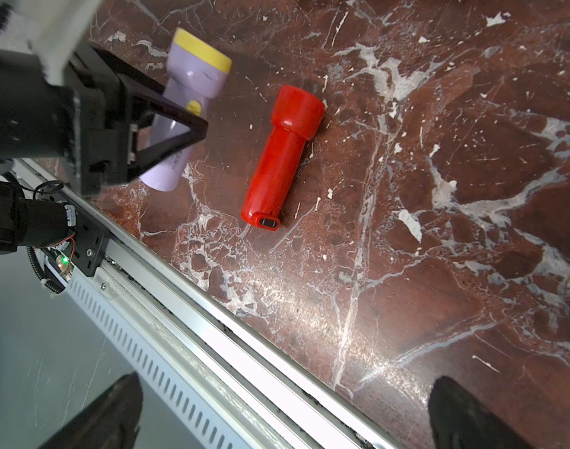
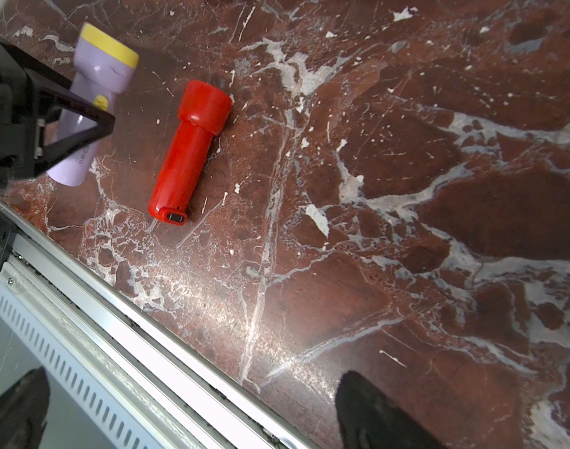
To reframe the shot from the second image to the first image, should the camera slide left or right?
Left
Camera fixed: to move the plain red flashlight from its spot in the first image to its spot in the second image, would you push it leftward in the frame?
Yes
